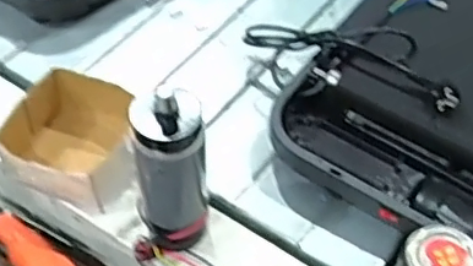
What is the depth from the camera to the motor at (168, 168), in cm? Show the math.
Edges: (162, 86), (181, 250)
Real size parallel to the image plane: about 17.3 cm
Apparent size = sqrt((181 - 162)^2 + (250 - 86)^2) = 165 px
Focal length: about 690 px
Depth = focal length * real size / apparent size = 690 * 17.3 / 165 = 72.3 cm
